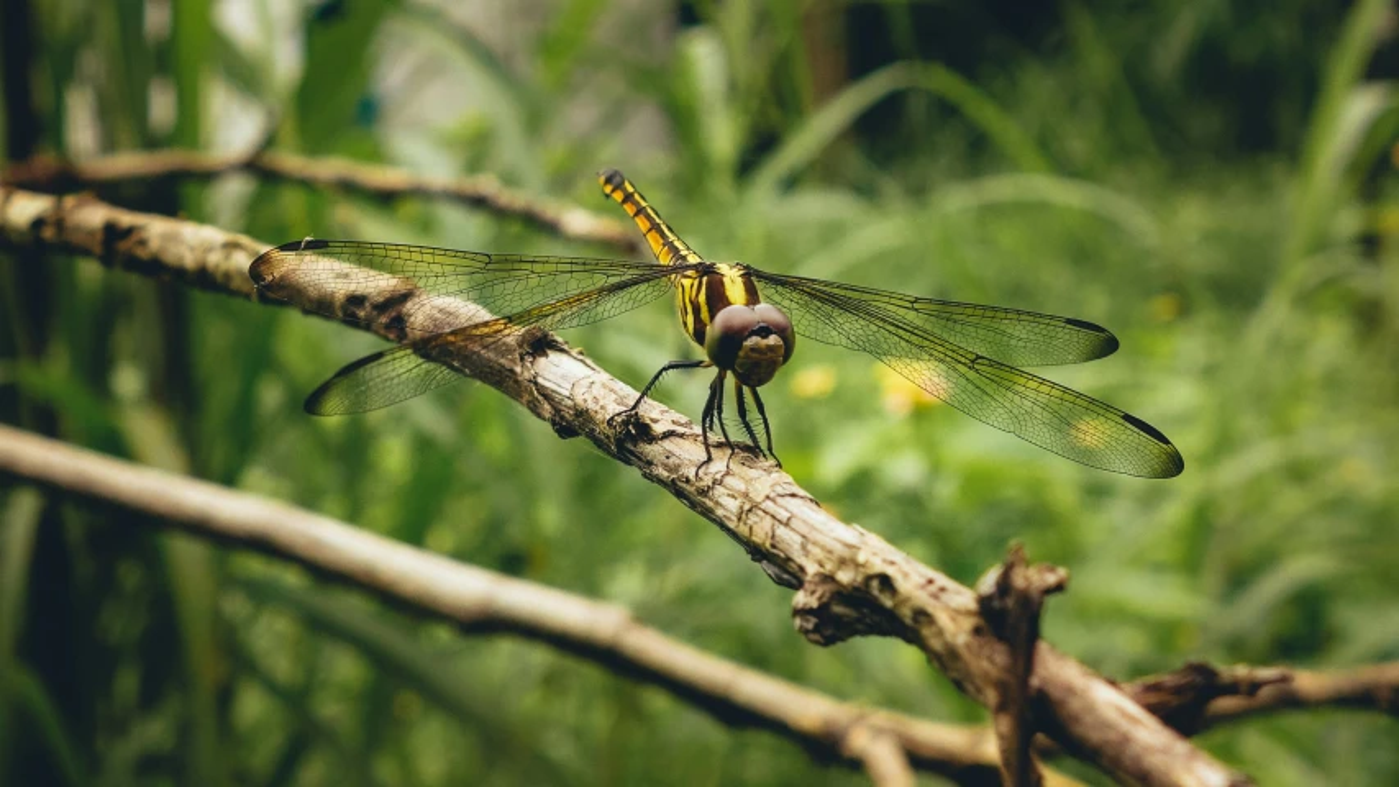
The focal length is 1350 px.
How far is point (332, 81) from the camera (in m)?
0.127
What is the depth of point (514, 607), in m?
0.093
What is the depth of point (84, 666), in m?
0.127
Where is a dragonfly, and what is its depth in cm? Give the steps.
Location: (715, 320)
Endpoints: (250, 274), (1181, 458)
Size in pixels = sqrt((1181 - 250)**2 + (458 - 274)**2) = 949 px
Physical size ~ 6.8 cm
Depth = focal length * physical size / size in pixels = 1350 * 6.8 / 949 = 9.7 cm
